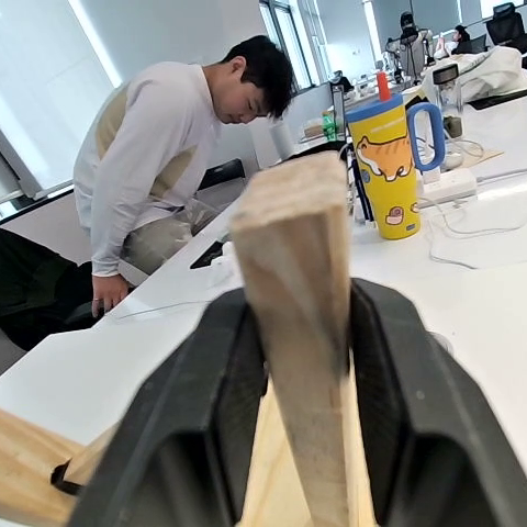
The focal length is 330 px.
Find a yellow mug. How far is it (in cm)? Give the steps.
Position in the image: (384, 136)
Edge pixels: (389, 100), (420, 221)
Span in pixels = √((420 - 389)² + (221 - 100)²) = 125 px
Real span ≈ 17.3 cm
Depth = focal length × real span / span in pixels = 330 × 17.3 / 125 = 45.7 cm
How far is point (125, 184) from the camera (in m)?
0.888
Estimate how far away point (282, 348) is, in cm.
8.3
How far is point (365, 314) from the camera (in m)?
0.074
